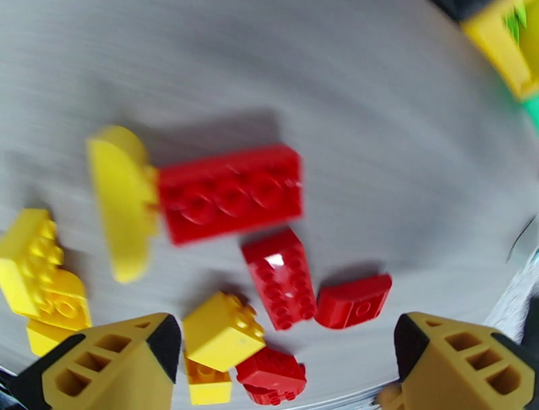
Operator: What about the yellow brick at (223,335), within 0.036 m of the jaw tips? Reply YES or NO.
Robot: NO.
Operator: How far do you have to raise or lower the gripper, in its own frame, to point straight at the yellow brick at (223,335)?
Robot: 0.047 m down.
